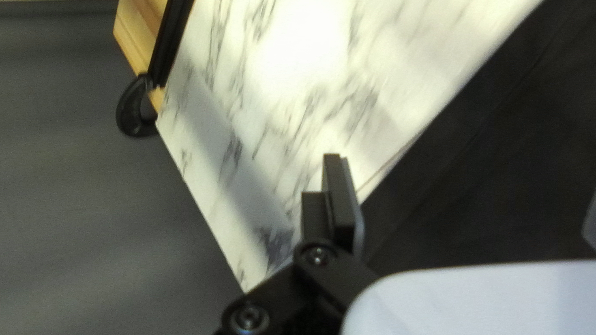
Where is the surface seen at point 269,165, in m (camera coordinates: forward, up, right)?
(0.455, 0.002, -0.030)

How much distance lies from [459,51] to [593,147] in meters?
0.094

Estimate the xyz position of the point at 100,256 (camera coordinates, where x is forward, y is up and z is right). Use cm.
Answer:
(53.8, -11.1, -24.6)

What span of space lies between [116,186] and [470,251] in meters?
0.480

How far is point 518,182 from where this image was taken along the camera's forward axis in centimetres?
26.9

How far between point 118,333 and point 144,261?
95 millimetres

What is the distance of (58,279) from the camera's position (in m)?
0.503

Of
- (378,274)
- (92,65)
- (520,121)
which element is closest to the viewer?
(520,121)

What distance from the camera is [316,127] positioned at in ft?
1.281

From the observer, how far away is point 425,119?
30.9cm

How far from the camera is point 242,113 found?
1.526ft

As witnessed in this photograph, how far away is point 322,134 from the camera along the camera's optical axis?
1.270ft

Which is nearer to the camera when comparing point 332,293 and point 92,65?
point 332,293

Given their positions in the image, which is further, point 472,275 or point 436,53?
point 436,53

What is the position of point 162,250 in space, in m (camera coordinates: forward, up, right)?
(0.575, -0.110, -0.180)

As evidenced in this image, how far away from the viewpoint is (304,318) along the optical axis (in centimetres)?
9.7

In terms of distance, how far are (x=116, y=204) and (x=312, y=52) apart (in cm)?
37.0

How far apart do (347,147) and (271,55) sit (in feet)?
0.385

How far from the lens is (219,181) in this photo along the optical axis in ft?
1.750

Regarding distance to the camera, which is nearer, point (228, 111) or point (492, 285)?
point (492, 285)

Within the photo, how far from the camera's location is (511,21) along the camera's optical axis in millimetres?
254

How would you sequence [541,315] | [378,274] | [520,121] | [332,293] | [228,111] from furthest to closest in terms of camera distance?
[228,111], [378,274], [520,121], [332,293], [541,315]

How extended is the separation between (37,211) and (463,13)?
52.9 cm
